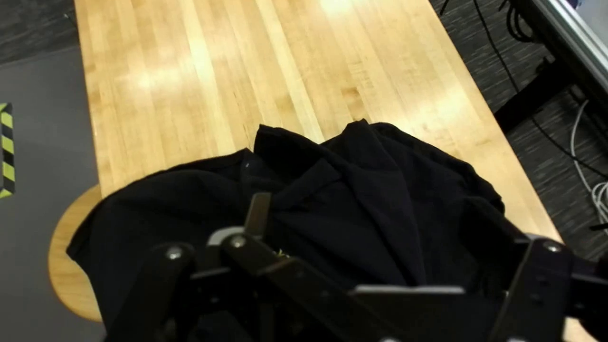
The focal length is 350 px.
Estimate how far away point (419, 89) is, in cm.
55.9
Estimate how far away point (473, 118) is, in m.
0.543
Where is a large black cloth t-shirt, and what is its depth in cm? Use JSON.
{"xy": [372, 191], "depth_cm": 41.3}
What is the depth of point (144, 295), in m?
0.091
